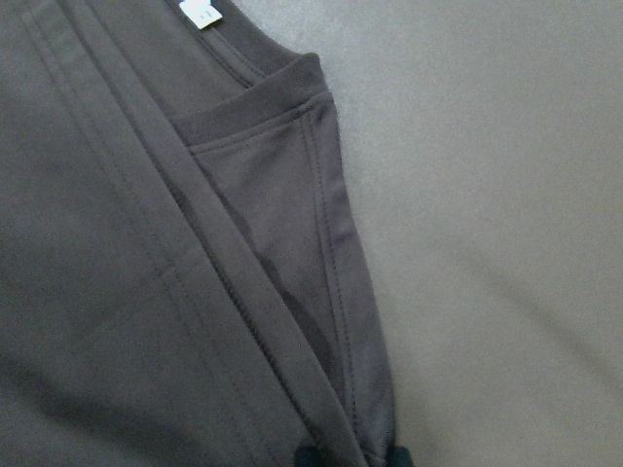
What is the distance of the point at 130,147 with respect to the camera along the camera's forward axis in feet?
0.65

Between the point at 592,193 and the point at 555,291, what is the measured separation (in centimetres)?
4.0

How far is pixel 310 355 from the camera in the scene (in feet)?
0.54

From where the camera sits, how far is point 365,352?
163mm

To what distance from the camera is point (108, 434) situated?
0.550 feet

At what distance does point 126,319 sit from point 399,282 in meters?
0.11

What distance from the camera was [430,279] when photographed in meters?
0.17

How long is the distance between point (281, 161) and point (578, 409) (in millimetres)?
139

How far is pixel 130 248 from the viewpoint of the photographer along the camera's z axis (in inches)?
7.30

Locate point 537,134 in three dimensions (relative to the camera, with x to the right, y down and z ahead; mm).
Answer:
(87, -38, 174)

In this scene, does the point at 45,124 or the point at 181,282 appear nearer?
the point at 181,282

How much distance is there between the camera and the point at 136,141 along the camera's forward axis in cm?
19.7

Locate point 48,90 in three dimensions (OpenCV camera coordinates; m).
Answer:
(-0.124, -0.066, 0.210)

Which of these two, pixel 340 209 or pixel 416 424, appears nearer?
pixel 416 424

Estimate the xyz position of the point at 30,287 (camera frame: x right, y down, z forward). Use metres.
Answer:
(-0.117, 0.023, 0.187)

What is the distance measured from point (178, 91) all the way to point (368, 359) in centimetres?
14.0

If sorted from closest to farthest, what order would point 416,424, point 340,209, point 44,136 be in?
point 416,424
point 340,209
point 44,136

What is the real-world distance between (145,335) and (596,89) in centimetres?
20.0

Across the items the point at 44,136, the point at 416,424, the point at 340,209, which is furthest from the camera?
the point at 44,136

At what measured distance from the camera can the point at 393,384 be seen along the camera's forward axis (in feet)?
0.52

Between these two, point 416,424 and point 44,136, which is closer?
point 416,424

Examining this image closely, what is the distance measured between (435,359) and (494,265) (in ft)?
0.13

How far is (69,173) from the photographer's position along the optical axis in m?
0.20
